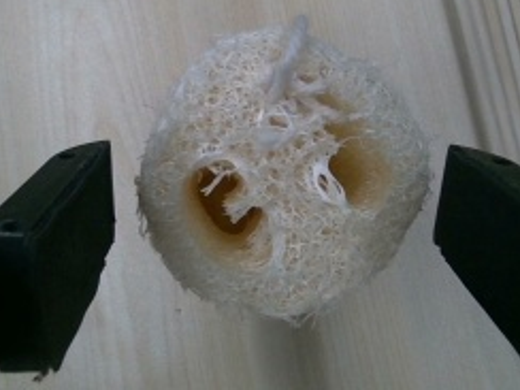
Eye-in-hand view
The pale loofah sponge is approximately 0.058 m in width.
